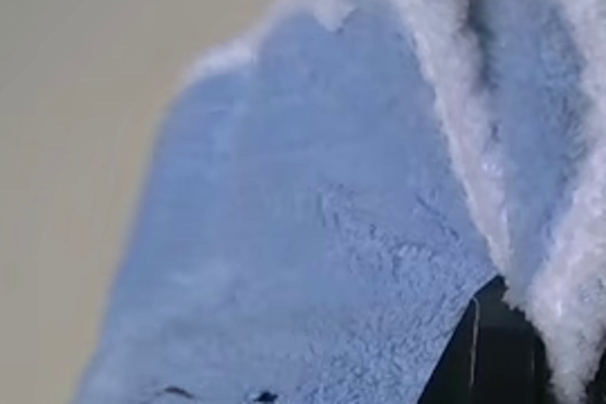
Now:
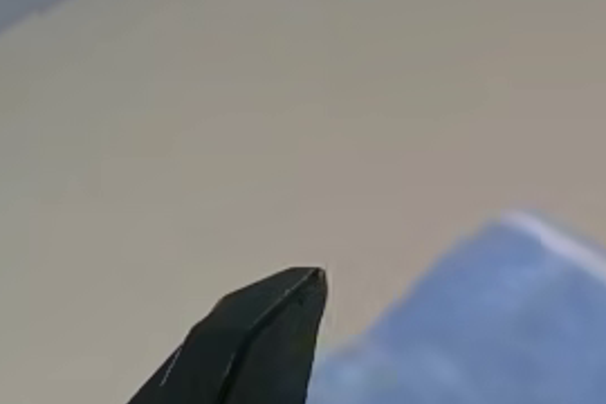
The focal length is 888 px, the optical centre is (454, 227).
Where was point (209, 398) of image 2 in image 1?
on the gripper
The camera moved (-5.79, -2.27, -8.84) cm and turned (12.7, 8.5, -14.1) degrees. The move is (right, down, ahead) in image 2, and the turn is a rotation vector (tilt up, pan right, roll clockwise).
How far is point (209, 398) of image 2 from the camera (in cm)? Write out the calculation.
In image 1: it moves with the camera, so can't triangulate
Estimated depth ≈ 8.9 cm
